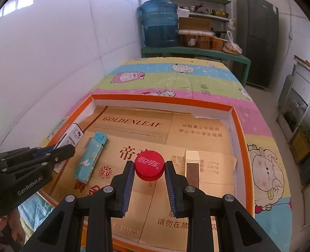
Query: Taking depth into account, what's the distance between the red bottle cap at pixel (149, 167) and the green bench at pixel (194, 50)?
1. 143.1 cm 2. 88.7 cm 3. 55.0 cm
Result: 2
Query: Work out how far the red bottle cap at pixel (149, 167) is from the camera's viewpoint.
1. 3.5 cm 2. 2.0 cm 3. 6.4 cm 4. 11.5 cm
Result: 4
Query: How far off is the point at (127, 49) from the point at (206, 71)?
1. 44.7 cm 2. 27.0 cm
Result: 1
Query: Which is nearer to us in this shot, the point at (178, 115) or the teal lighter at pixel (92, 155)?
1. the point at (178, 115) 2. the teal lighter at pixel (92, 155)
Result: 2
Query: Can you tell how far the green bench at pixel (194, 50) is from the camera?
1. 74.7 cm 2. 135.8 cm 3. 41.1 cm 4. 247.1 cm
Result: 1
